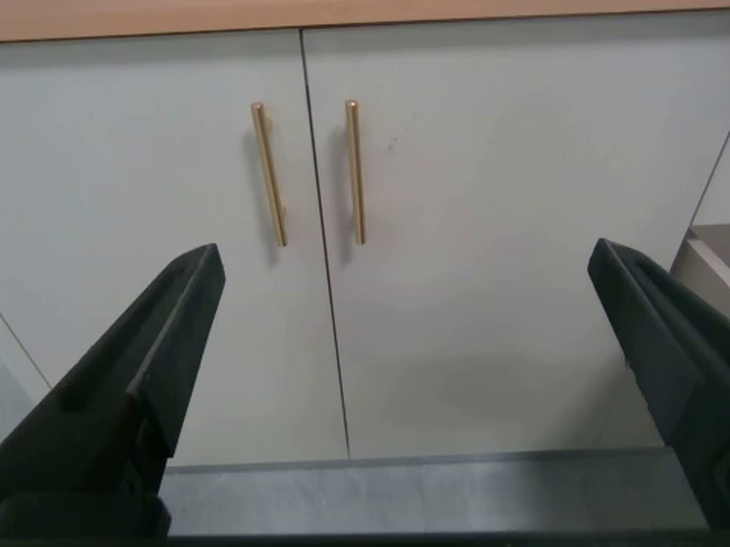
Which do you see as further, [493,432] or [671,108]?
[493,432]

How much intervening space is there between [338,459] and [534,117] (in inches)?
23.42

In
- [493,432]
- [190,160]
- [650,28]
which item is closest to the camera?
[650,28]

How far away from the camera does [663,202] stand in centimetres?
50.7

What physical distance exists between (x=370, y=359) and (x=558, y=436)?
0.35m

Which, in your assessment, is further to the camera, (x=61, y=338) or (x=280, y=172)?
(x=61, y=338)

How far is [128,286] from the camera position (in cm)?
56.4

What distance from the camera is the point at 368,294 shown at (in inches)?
22.66

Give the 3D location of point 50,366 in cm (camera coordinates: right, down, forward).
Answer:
(-41.2, 12.2, 65.1)

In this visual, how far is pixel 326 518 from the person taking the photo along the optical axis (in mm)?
822

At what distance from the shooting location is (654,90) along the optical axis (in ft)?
1.42

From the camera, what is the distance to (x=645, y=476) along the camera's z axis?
85.3cm

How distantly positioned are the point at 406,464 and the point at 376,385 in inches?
10.91

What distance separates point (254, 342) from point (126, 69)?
0.34 m

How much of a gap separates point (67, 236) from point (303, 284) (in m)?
0.25

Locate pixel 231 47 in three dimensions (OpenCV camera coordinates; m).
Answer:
(-0.108, -0.182, 0.404)

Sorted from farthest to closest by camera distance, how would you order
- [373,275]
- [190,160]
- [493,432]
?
[493,432], [373,275], [190,160]

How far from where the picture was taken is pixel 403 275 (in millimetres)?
560

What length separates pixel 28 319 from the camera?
59.7 cm

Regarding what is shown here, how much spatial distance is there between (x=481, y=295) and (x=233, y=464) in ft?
1.87

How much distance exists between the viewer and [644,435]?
2.561 ft

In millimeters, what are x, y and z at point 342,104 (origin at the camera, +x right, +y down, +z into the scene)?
(-21, -147, 435)

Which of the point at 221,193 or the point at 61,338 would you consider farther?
the point at 61,338
